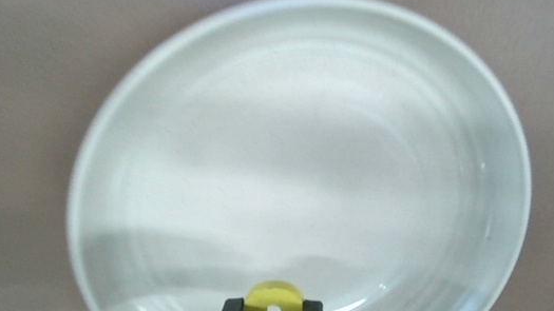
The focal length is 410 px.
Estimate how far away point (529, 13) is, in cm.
17.9
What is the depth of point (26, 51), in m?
0.156
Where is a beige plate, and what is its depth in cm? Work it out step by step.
Location: (300, 133)
Endpoints: (72, 178), (530, 181)
Span in the image = sqrt((530 - 72)^2 + (181 - 178)^2) = 458 px
Physical span ≈ 18.9 cm
Distance from the camera = focal length * physical span / span in the image = 410 * 18.9 / 458 = 16.9 cm
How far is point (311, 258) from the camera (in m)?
0.201
